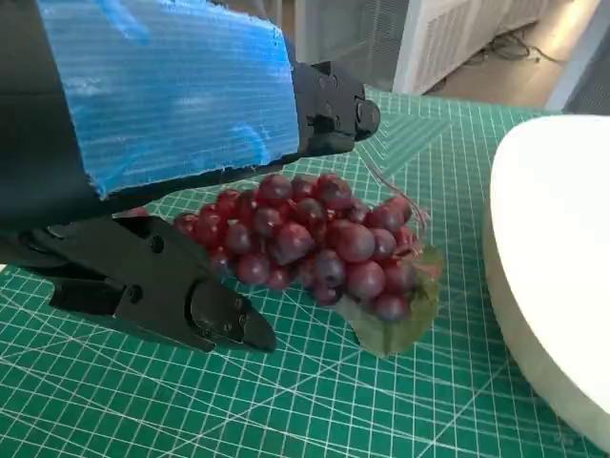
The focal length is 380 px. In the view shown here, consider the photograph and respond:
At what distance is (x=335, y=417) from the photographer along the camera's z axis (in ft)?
0.573

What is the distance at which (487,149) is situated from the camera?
33.2 centimetres

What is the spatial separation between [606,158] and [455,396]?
0.213m

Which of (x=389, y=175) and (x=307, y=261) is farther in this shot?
(x=389, y=175)

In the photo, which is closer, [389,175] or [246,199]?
[246,199]

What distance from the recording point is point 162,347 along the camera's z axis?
0.198 meters

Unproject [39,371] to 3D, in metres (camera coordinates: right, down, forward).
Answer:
(-0.134, 0.071, 0.188)

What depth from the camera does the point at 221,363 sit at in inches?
7.59

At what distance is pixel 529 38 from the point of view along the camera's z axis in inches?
88.34

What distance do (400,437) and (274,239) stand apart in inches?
4.24

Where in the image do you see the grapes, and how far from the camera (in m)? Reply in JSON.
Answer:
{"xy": [315, 243], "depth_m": 0.188}

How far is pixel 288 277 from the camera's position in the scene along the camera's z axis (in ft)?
0.647

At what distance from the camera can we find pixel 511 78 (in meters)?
1.991

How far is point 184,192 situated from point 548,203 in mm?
265

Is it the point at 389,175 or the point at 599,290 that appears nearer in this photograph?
the point at 599,290

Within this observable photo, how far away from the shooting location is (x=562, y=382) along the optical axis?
0.153 metres

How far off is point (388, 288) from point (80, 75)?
16.2 centimetres

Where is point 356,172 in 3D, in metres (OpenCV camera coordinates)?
(0.043, -0.048, 0.305)
